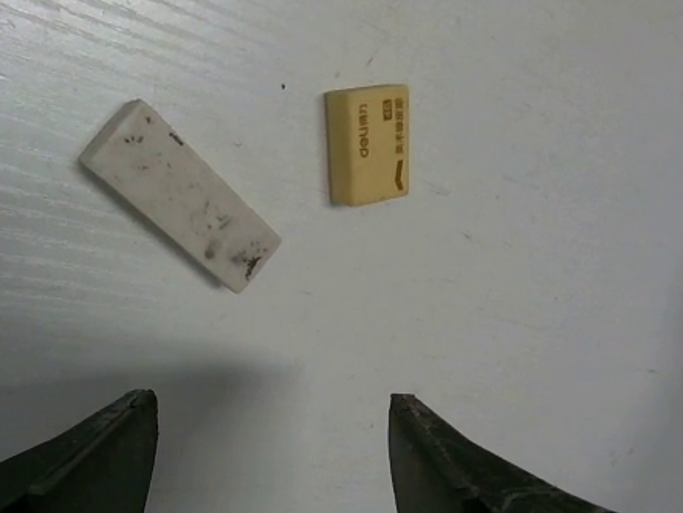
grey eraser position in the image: 180,196
